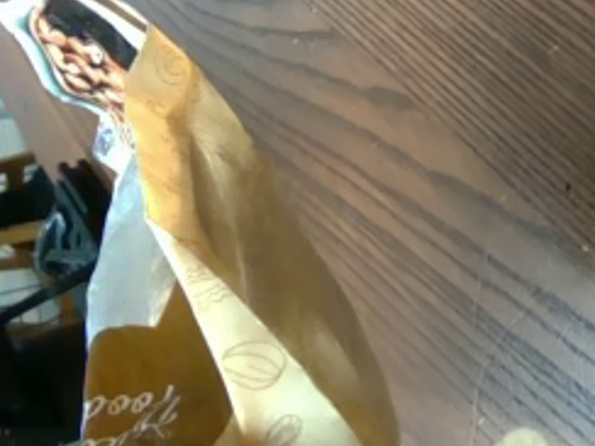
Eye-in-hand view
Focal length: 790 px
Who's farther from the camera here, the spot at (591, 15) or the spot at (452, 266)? the spot at (452, 266)
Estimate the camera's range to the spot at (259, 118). 36.5 centimeters
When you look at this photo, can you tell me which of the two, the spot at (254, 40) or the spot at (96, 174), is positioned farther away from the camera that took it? the spot at (96, 174)
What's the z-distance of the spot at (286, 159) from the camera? 35.4 centimeters
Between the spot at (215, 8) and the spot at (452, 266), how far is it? 17.9 centimeters
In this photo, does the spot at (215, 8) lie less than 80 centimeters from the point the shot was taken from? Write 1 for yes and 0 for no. 1
